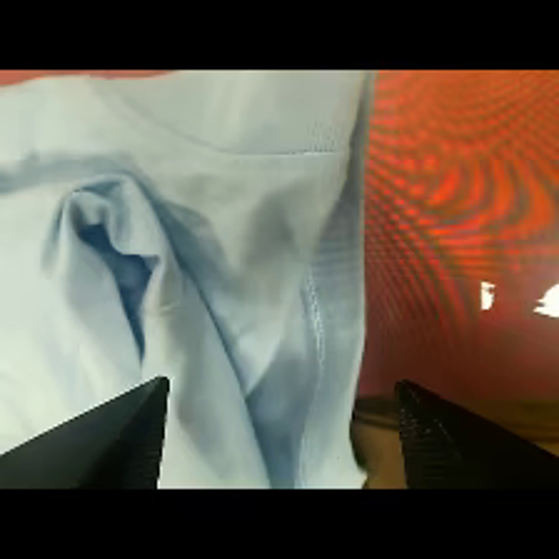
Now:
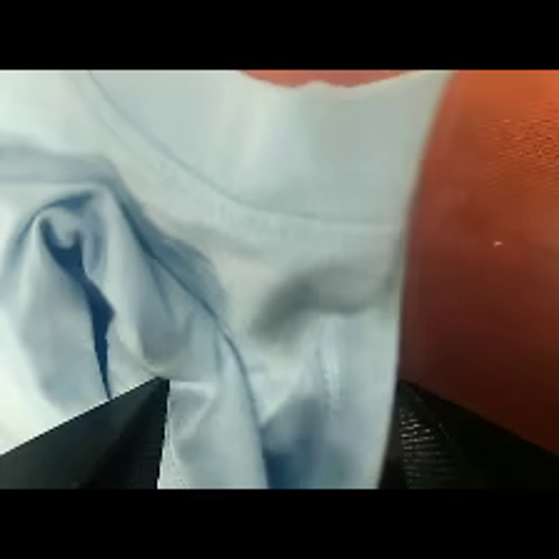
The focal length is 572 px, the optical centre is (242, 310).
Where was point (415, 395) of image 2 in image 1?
on the gripper
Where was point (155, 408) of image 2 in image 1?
on the gripper
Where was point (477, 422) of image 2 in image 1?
on the gripper
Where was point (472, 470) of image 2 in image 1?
on the gripper
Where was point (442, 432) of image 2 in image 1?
on the gripper
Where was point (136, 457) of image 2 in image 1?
on the gripper
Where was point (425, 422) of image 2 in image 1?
on the gripper
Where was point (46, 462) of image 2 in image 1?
on the gripper
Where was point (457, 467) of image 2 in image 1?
on the gripper
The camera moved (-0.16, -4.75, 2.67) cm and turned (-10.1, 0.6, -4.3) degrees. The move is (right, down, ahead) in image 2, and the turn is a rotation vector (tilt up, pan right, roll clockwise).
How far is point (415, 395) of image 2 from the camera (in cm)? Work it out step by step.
In image 1: it moves with the camera, so can't triangulate
Depth: about 14.8 cm
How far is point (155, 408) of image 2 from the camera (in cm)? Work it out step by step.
In image 1: it moves with the camera, so can't triangulate
Depth: about 15.2 cm
